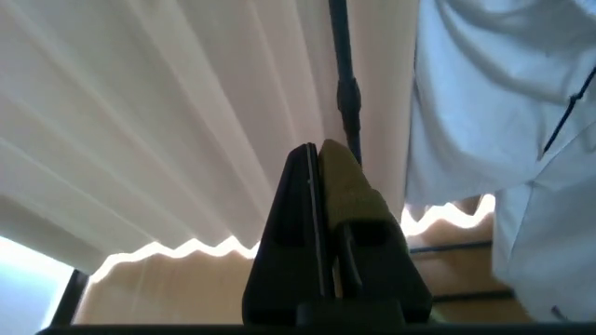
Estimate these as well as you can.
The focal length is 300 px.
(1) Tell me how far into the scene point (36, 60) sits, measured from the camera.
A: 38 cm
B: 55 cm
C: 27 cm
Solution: B
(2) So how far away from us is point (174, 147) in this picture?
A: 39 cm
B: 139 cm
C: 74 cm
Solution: C
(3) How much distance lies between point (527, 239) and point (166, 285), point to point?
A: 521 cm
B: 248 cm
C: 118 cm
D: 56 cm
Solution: C
